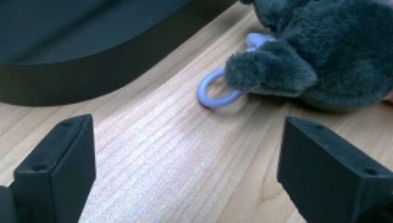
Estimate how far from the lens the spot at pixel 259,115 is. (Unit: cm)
The spot at pixel 259,115 sits about 17.2 cm away.
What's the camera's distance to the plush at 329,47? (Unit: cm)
Looks like 14.9 cm.
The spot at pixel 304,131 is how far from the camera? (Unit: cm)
9.0 cm or so.
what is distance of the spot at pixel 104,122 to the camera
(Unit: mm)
I'd estimate 160 mm.
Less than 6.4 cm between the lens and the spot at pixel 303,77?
no
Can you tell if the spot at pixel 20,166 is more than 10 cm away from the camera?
no
